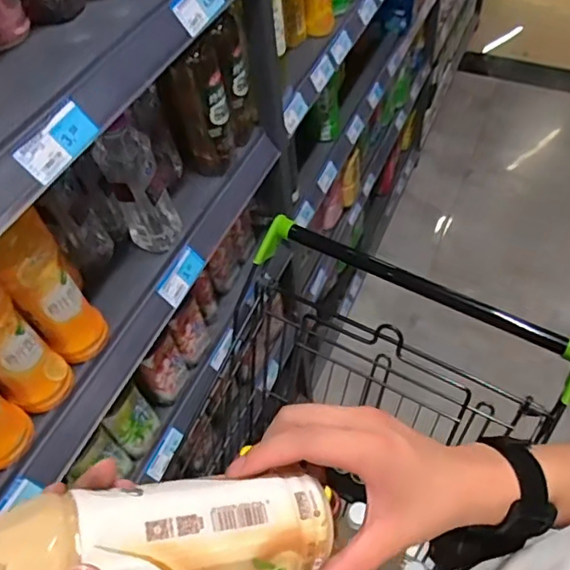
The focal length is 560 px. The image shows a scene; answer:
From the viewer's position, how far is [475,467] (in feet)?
1.102

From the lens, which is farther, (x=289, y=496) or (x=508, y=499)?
(x=508, y=499)

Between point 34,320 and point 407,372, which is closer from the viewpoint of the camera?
point 34,320

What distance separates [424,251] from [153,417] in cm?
146.0

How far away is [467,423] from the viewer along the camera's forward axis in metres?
0.797

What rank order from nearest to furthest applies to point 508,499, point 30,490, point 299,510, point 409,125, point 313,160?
point 299,510 → point 508,499 → point 30,490 → point 313,160 → point 409,125

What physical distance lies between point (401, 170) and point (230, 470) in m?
2.167

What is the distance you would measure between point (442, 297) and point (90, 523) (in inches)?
25.57

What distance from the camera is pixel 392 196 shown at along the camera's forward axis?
232.9cm

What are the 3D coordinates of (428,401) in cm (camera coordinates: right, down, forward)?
(22.3, 18.1, 82.1)

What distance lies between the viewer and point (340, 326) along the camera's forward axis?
0.865 metres

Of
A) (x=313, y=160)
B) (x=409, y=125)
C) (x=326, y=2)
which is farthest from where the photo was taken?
(x=409, y=125)

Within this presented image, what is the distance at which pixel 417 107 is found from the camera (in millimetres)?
2278

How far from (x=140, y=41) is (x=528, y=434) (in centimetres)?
70.7

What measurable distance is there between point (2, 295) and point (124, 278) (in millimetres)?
225

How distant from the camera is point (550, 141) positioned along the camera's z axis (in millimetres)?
2422

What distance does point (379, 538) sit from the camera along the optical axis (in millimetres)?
307

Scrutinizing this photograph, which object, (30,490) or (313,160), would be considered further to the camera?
(313,160)

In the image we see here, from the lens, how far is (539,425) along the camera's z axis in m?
0.762

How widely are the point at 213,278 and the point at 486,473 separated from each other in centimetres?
70.5

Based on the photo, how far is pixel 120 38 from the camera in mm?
588

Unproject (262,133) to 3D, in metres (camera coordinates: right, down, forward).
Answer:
(-0.028, -0.237, 0.902)

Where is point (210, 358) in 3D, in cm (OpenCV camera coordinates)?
(-12.0, 13.0, 96.4)
